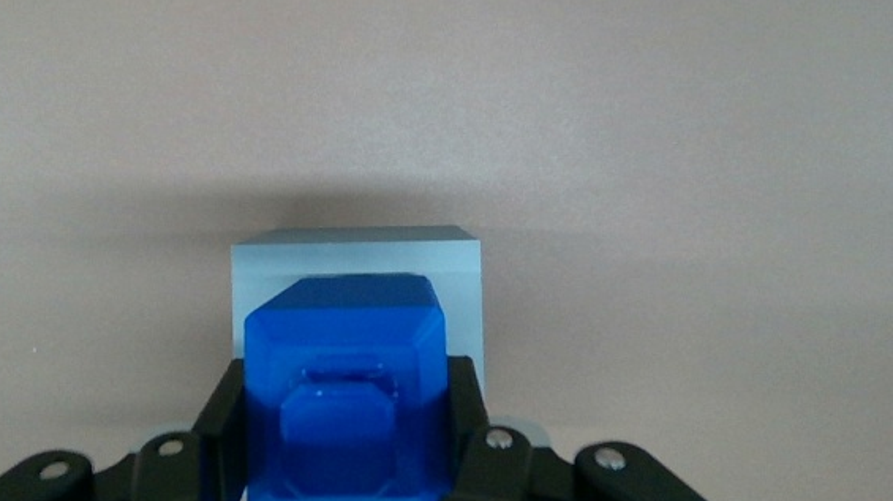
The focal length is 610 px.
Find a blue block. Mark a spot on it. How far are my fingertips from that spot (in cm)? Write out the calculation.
Where the fingertips would meet: at (356, 373), depth: about 15.5 cm
Blue block: at (346, 351), depth: about 13.1 cm
Ahead = object depth - fingertip depth = 13.1 - 15.5 = -2.4 cm
Right of the fingertips: about 0.0 cm
Down from the fingertips: about -1.3 cm
Straight-line distance = sqrt(ahead^2 + right^2 + down^2) = sqrt((-2.4)^2 + 0.0^2 + (-1.3)^2) = 2.7 cm
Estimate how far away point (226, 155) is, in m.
0.30
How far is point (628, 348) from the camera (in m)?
0.30
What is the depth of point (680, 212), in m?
0.30
